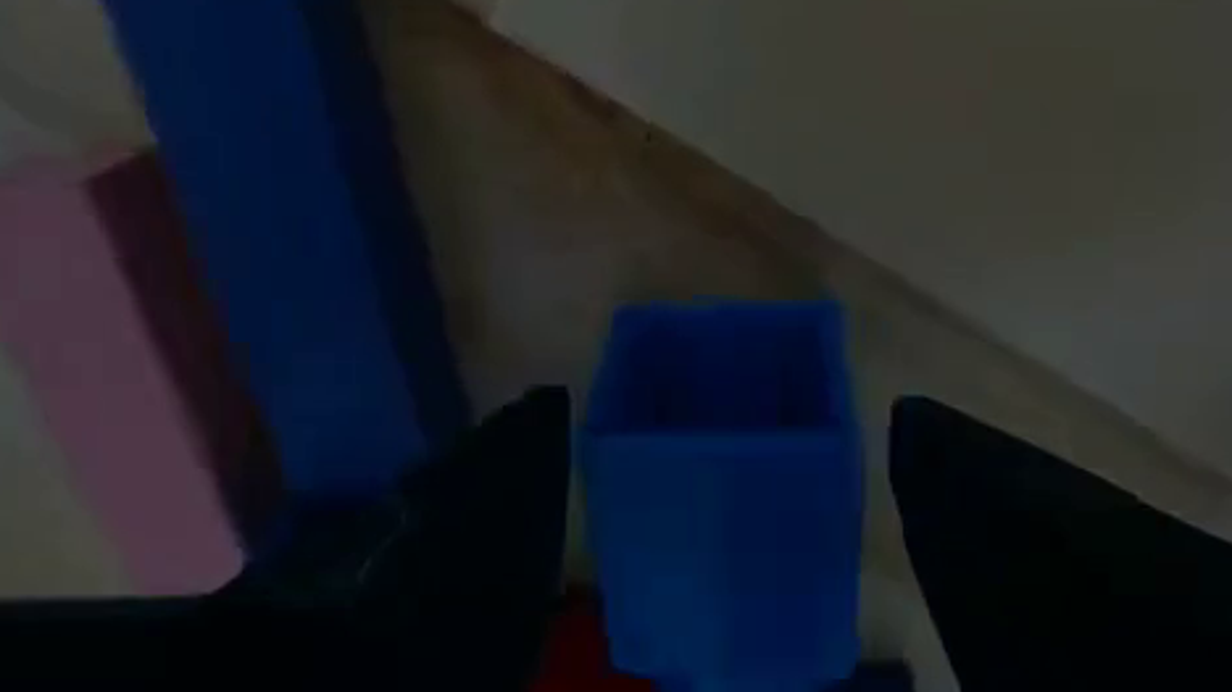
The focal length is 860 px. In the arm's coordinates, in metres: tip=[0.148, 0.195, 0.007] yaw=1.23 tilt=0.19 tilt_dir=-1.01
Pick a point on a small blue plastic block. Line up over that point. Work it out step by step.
Small blue plastic block: pixel (714, 464)
Spot straight below the gripper: (741, 417)
Gap right in the picture: about -0.003 m
Gap up in the picture: about 0.000 m
Picture right, in the arm's axes = (cos(yaw), sin(yaw)) = (cos(1.23), sin(1.23)) = (0.334, 0.942)
Picture up, in the arm's axes = (-sin(yaw), cos(yaw)) = (-0.942, 0.334)
Move = gap right * picture right + gap up * picture up = -0.003 * (0.334, 0.942) + 0.000 * (-0.942, 0.334) = (-0.001, -0.003) m
Goal = tip + move = (0.148, 0.195) + (-0.001, -0.003) = (0.147, 0.192) m
Distance to move = sqrt((-0.001)^2 + (-0.003)^2) = 0.003 m
Lined up before moving (within 0.02 m)? 0.003 < 0.02, so yes
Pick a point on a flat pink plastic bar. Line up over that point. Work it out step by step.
Flat pink plastic bar: pixel (72, 364)
Spot straight below the gripper: (741, 417)
Gap right in the picture: about -0.094 m
Gap up in the picture: about -0.001 m
Picture right, in the arm's axes = (cos(yaw), sin(yaw)) = (cos(1.23), sin(1.23)) = (0.334, 0.942)
Picture up, in the arm's axes = (-sin(yaw), cos(yaw)) = (-0.942, 0.334)
Move = gap right * picture right + gap up * picture up = -0.094 * (0.334, 0.942) + (-0.001) * (-0.942, 0.334) = (-0.030, -0.089) m
Goal = tip + move = (0.148, 0.195) + (-0.030, -0.089) = (0.118, 0.106) m
Distance to move = sqrt((-0.030)^2 + (-0.089)^2) = 0.094 m
Lined up before moving (within 0.02 m)? 0.094 >= 0.02, so no
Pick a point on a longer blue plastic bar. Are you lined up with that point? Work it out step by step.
Longer blue plastic bar: pixel (282, 214)
Spot straight below the gripper: (741, 417)
Gap right in the picture: about -0.057 m
Gap up in the picture: about 0.024 m
Picture right, in the arm's axes = (cos(yaw), sin(yaw)) = (cos(1.23), sin(1.23)) = (0.334, 0.942)
Picture up, in the arm's axes = (-sin(yaw), cos(yaw)) = (-0.942, 0.334)
Move = gap right * picture right + gap up * picture up = -0.057 * (0.334, 0.942) + 0.024 * (-0.942, 0.334) = (-0.042, -0.046) m
Goal = tip + move = (0.148, 0.195) + (-0.042, -0.046) = (0.106, 0.149) m
Distance to move = sqrt((-0.042)^2 + (-0.046)^2) = 0.062 m
Lined up (within 0.02 m)? 0.062 >= 0.02, so no
